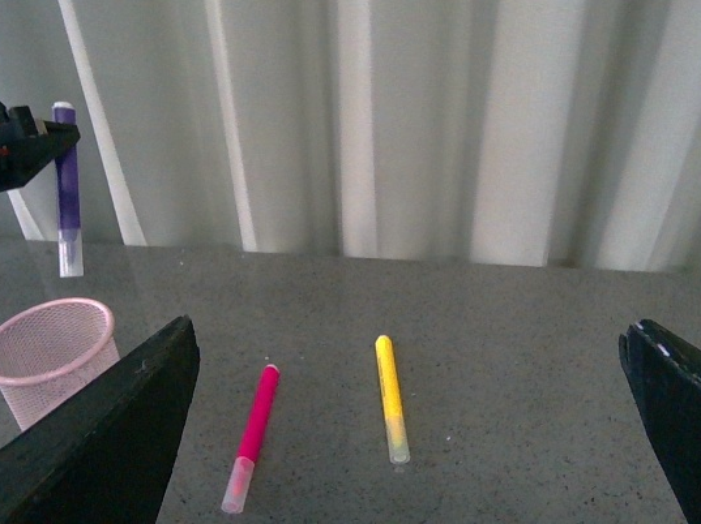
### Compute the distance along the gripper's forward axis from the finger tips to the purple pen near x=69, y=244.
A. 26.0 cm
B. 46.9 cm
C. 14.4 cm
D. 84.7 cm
A

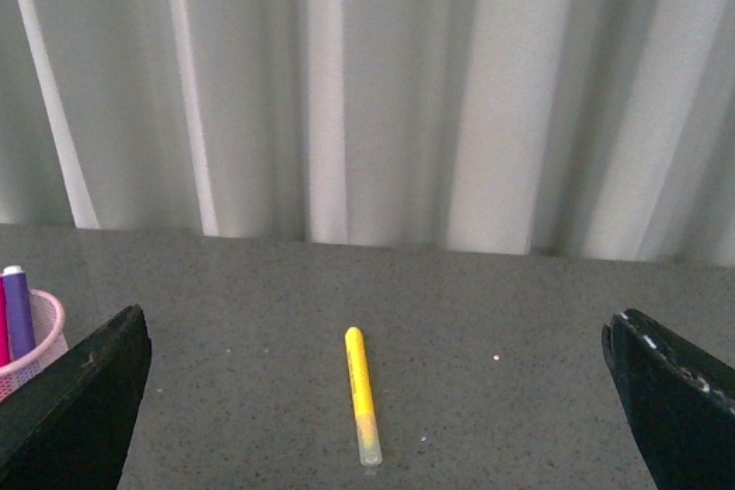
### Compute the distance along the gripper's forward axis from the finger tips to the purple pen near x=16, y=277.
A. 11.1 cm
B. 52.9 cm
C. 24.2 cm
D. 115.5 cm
C

